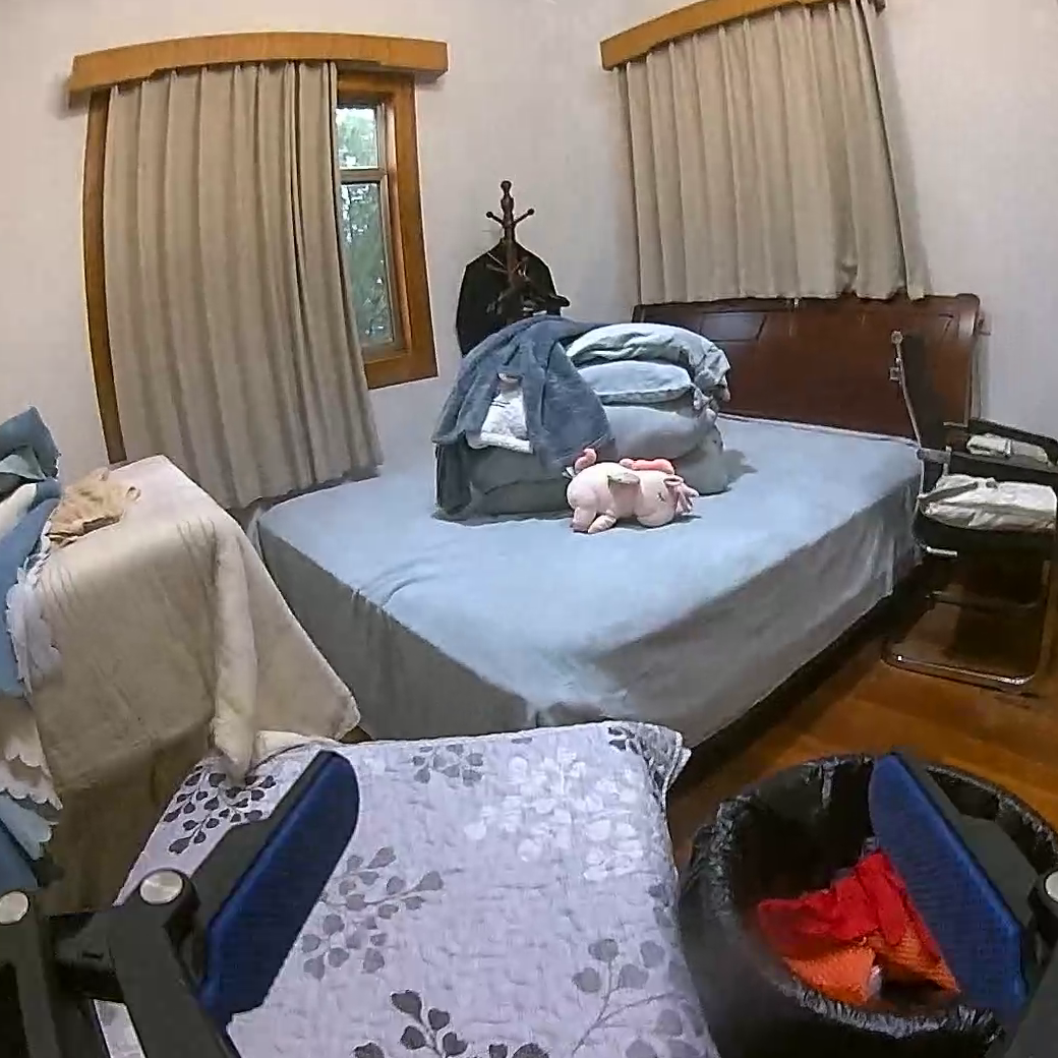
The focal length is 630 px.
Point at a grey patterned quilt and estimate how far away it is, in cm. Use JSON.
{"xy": [479, 1041], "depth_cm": 36.2}
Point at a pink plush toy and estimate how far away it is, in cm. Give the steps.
Location: (632, 489)
Opposite edges: (567, 488), (691, 506)
Span in pixels = √((691 - 567)² + (506 - 488)²) = 125 px
True span ≈ 30.7 cm
Distance from the camera = focal length · true span / span in pixels = 630 · 30.7 / 125 = 154.7 cm
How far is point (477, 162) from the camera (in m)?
2.669
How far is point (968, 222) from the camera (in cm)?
185.2
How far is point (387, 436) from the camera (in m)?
2.846
